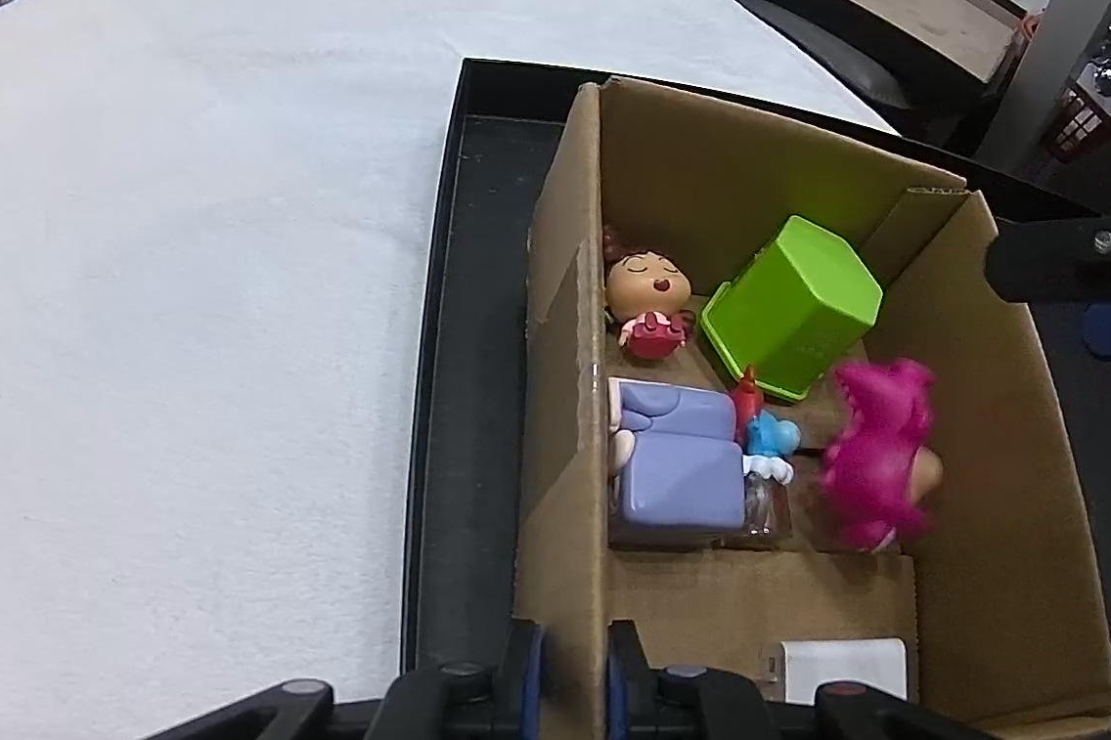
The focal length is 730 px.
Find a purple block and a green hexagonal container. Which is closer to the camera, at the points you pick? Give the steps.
Purple block: at (672, 457), depth ~ 19.8 cm
Green hexagonal container: at (794, 306), depth ~ 22.5 cm
Comparison: 19.8 < 22.5
Closer: purple block
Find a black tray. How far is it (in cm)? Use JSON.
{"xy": [466, 399], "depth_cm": 24.4}
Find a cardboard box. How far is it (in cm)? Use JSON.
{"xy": [1014, 497], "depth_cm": 19.4}
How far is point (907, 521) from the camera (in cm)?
21.8
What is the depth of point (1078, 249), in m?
0.11
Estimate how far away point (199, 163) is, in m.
0.27
